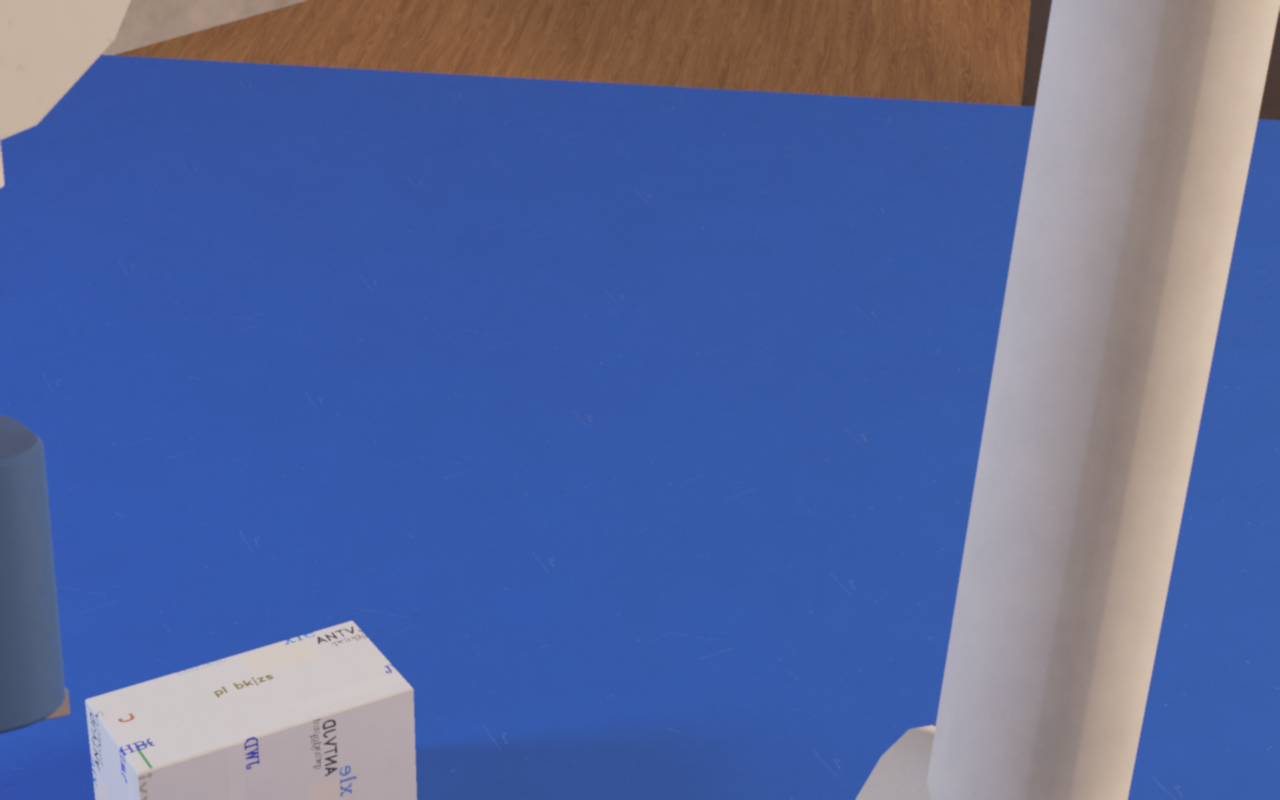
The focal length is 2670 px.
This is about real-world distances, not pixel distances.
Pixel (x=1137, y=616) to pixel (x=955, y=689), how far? 0.077 meters
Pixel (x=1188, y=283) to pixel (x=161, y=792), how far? 0.520 meters
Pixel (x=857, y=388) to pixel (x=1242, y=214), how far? 0.398 meters
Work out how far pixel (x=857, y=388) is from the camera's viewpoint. 1.661 meters
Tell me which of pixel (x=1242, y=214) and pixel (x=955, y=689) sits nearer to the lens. pixel (x=955, y=689)
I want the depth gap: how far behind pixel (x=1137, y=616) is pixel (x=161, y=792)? 0.197 meters
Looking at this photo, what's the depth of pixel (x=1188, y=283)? 0.937 meters
